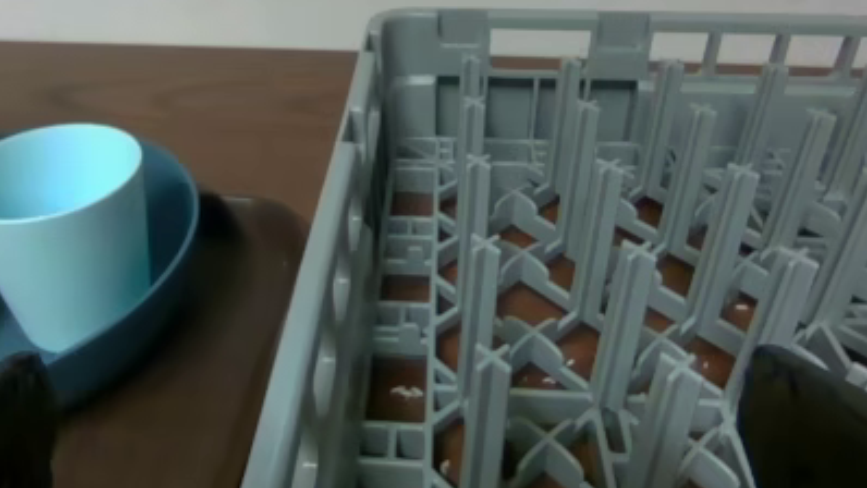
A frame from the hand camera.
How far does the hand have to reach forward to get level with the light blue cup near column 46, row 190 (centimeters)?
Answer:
20.0 cm
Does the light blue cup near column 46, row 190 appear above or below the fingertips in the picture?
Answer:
Above
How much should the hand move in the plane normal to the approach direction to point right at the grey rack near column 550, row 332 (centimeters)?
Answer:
Right by 7.4 cm and down by 13.3 cm
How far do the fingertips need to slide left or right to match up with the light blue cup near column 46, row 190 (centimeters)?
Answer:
Left by 14.8 cm
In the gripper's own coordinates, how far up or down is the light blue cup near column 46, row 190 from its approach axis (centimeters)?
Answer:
Down by 7.2 cm
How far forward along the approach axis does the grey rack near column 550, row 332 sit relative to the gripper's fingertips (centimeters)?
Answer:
18.2 cm
